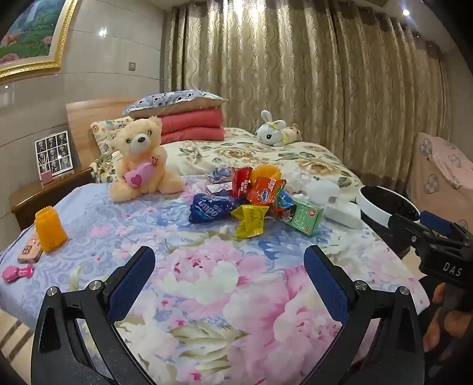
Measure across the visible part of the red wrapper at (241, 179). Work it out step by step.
Real size ~ 5.9 cm
Edge pixels: (241, 168), (242, 196)
Size in pixels = sqrt((242 - 241)**2 + (196 - 168)**2) = 28 px
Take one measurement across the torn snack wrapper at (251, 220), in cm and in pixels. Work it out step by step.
Real size ~ 5.1 cm
Edge pixels: (248, 204), (255, 235)
Size in pixels = sqrt((255 - 248)**2 + (235 - 204)**2) = 32 px
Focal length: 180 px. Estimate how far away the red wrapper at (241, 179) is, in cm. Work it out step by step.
Depth = focal length * real size / size in pixels = 180 * 5.9 / 28 = 37.9 cm
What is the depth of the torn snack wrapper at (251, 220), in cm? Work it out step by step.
Depth = focal length * real size / size in pixels = 180 * 5.1 / 32 = 28.7 cm
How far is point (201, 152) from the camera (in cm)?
79.0
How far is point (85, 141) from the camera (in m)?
0.88
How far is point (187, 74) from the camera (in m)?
1.58
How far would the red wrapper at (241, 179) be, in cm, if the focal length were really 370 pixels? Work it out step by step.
Depth = focal length * real size / size in pixels = 370 * 5.9 / 28 = 78.0 cm
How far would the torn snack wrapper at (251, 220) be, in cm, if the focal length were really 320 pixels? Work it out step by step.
Depth = focal length * real size / size in pixels = 320 * 5.1 / 32 = 51.0 cm
